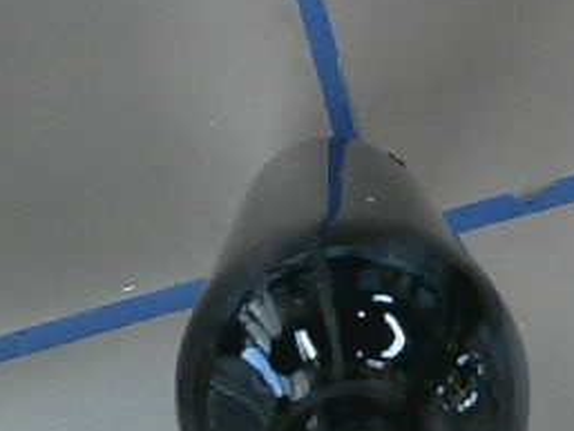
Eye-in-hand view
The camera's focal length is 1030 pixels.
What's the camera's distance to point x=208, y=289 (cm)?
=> 21.2 cm.
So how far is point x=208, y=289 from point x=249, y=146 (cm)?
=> 18.3 cm.
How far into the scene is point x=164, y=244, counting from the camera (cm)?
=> 39.6 cm.
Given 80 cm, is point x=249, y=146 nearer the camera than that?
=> Yes.
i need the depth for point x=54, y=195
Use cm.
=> 39.5 cm.
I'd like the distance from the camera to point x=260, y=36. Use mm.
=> 387 mm.
